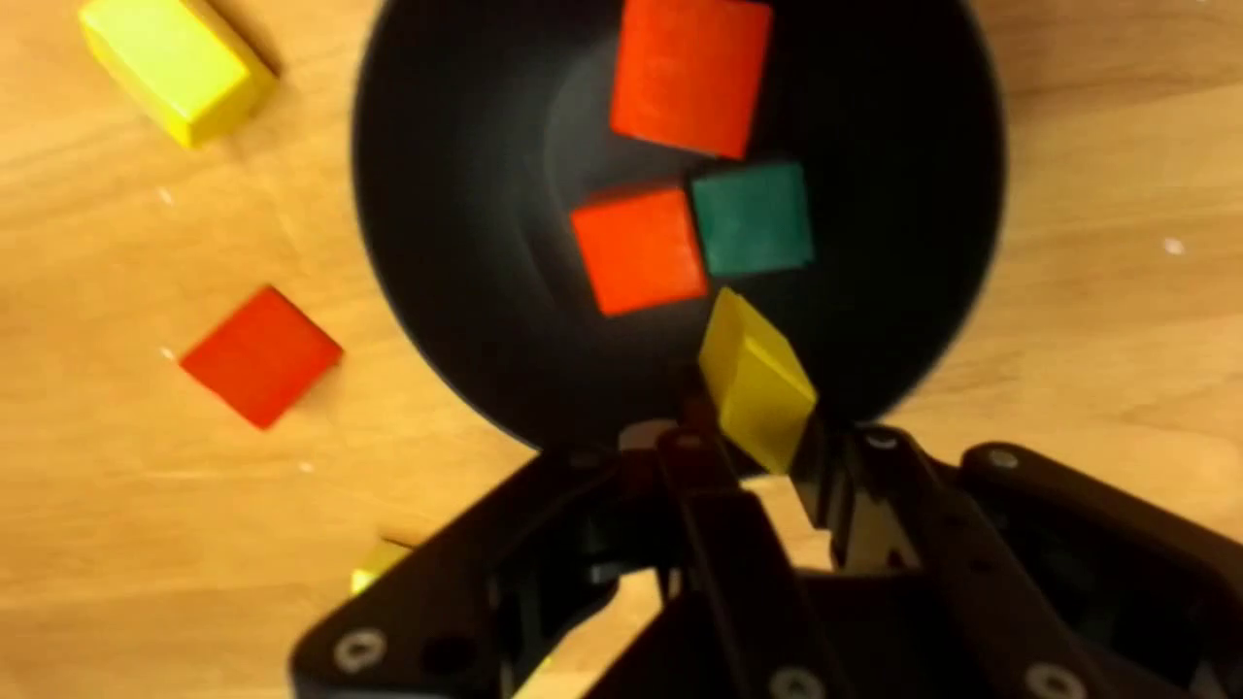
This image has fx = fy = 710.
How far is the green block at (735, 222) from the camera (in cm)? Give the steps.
Physical size ~ 3.5 cm
Edge pixels: (696, 229), (808, 211)
Size in the image = sqrt((808 - 696)**2 + (229 - 211)**2) = 113 px
Distance = focal length * physical size / size in the image = 710 * 3.5 / 113 = 22.0 cm
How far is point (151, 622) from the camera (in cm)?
40.1
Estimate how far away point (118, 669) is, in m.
0.426
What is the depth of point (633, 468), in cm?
12.6
